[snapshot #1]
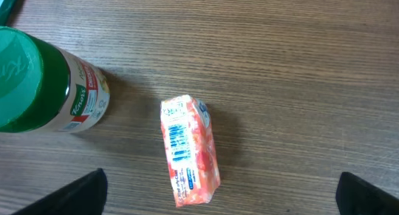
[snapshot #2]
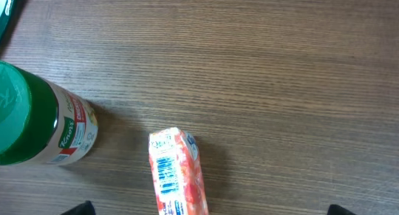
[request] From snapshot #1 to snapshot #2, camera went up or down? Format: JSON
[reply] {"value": "up"}
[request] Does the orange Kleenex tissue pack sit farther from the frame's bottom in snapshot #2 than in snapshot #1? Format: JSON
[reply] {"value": "no"}
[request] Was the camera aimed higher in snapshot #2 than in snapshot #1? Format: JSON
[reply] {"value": "yes"}
